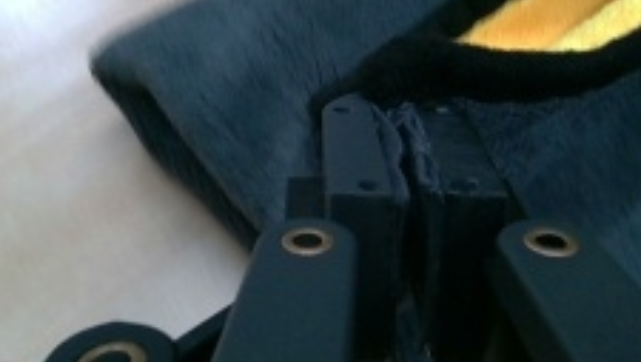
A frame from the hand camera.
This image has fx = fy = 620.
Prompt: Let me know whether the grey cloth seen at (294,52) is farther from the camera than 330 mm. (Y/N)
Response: N

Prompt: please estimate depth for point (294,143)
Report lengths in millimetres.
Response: Approximately 125 mm

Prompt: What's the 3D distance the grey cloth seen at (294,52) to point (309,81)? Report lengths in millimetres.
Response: Approximately 9 mm

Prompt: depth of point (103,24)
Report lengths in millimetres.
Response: Approximately 183 mm

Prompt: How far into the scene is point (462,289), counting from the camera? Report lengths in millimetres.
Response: Approximately 82 mm

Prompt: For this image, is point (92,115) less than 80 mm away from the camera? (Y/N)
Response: N

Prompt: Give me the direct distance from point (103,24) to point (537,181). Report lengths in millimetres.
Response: Approximately 131 mm

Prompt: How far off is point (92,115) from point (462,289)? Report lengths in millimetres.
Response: Approximately 118 mm

